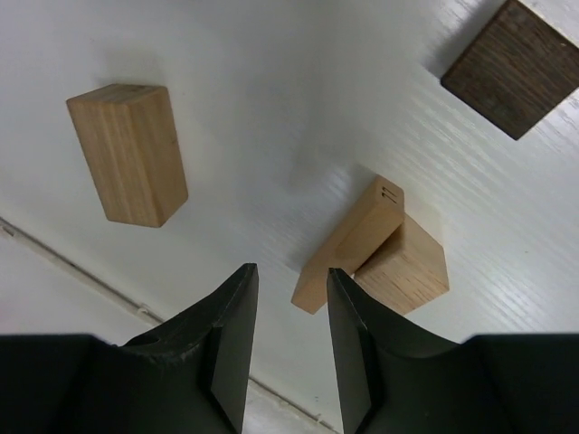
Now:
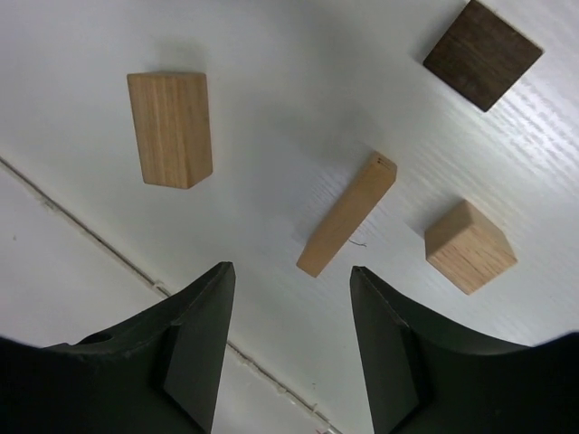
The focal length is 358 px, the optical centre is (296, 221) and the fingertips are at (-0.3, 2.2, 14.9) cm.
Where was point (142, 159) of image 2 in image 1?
[101, 196]
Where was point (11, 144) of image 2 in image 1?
out of view
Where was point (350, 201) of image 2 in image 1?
[351, 232]
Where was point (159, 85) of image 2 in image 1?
[108, 113]
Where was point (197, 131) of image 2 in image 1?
[164, 158]
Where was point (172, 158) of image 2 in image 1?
[136, 195]
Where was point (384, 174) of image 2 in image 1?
[391, 206]
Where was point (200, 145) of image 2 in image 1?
[169, 172]
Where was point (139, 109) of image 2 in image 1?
[88, 141]
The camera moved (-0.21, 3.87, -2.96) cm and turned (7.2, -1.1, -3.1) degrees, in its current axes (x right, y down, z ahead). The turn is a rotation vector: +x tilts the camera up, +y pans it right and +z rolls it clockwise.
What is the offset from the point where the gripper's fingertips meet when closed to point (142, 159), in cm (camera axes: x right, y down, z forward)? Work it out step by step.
Match in image 1: (101, 196)
Lens distortion: small
Corrected for the turn = (101, 196) rotated by (-7.2, 1.1, 3.1) degrees = (111, 231)
Disparity in y = 231 − 159 = 72 px
Pixels from centre = 231 − 221 = 10 px
Depth = (focal length × move down − pixels from centre × move ahead) ÷ disparity = (358 × 3.87 − 10 × (-2.96)) ÷ 72 = (1385.46 − (-29.6)) ÷ 72 = 1415.06 ÷ 72 = 19.7 cm
Right of the camera = (x − centre x) × depth ÷ focal length = (142 − 296) × 19.7 ÷ 358 = -8.5 cm
Down from the camera = (y − centre y) × depth ÷ focal length = (159 − 221) × 19.7 ÷ 358 = -3.4 cm
From the fingertips = (right, down, depth) − fingertips = (-8.5, -3.4, 19.7) − (-0.3, 2.2, 14.9) = (-8.2, -5.6, 4.8) cm
Would closing now pinch that exact spot? no
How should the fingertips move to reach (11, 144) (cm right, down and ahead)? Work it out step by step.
Match in image 1: out of view, so can't triangulate
Estimated depth ≈ 25.8 cm
Right of the camera ≈ -20.9 cm
Down from the camera ≈ -5.7 cm
From the fingertips = (right, down, depth) − fingertips = (-20.9, -5.7, 25.8) − (-0.3, 2.2, 14.9) = (-20.6, -7.9, 10.9) cm
Would closing now pinch that exact spot? no
